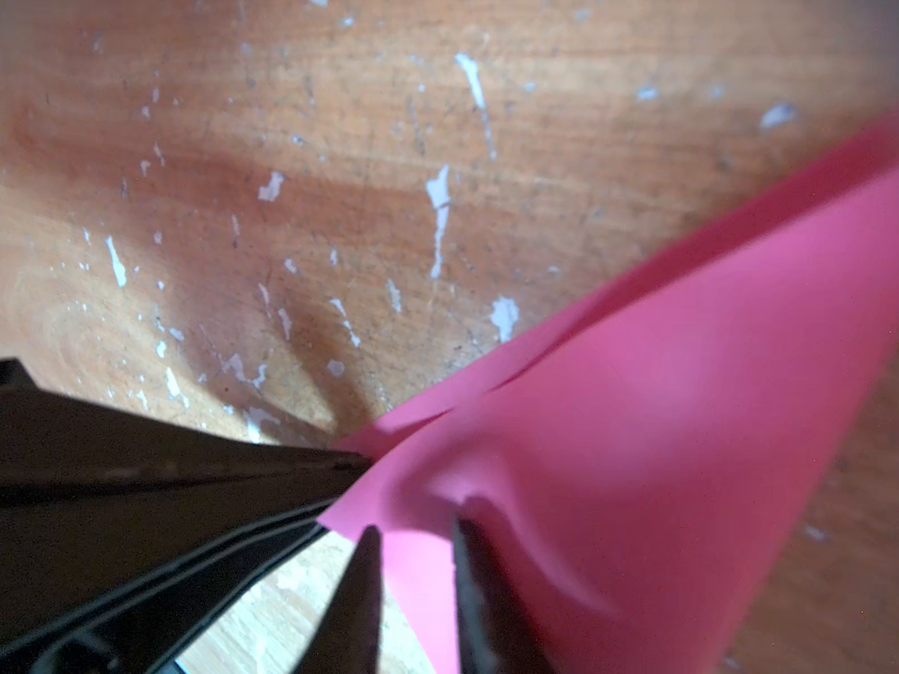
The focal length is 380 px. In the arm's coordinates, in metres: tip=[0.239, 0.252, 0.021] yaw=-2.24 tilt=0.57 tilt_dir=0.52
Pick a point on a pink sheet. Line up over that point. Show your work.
Pink sheet: at (632, 443)
Spot straight below the gripper: (423, 539)
Error right in the image ≈ 0.042 m
Error up in the image ≈ 0.038 m
Image right, in the arm's axes = (cos(yaw), sin(yaw)) = (cos(-2.24), sin(-2.24)) = (-0.620, -0.784)
Image up, in the arm's axes = (-sin(yaw), cos(yaw)) = (0.784, -0.620)
Move = error right × image right + error up × image up = 0.042 × (-0.620, -0.784) + 0.038 × (0.784, -0.620) = (0.004, -0.056) m
New position = tip + move = (0.239, 0.252) + (0.004, -0.056) = (0.243, 0.196) m
Length of the move = √(0.004² + (-0.056)²) = 0.056 m
Already lined up (within 0.02 m)? 0.056 ≥ 0.02, so no
